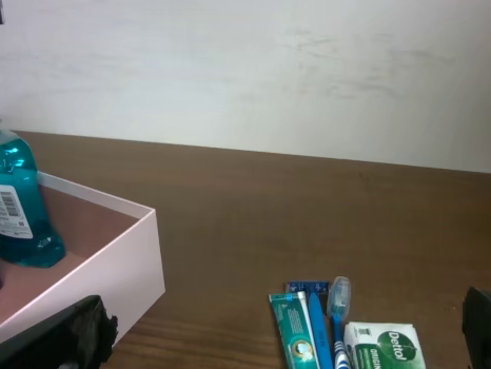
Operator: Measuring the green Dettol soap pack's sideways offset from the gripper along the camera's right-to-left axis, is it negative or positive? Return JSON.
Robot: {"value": "negative"}
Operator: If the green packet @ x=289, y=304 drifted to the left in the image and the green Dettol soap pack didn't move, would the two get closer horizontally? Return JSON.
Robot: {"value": "no"}
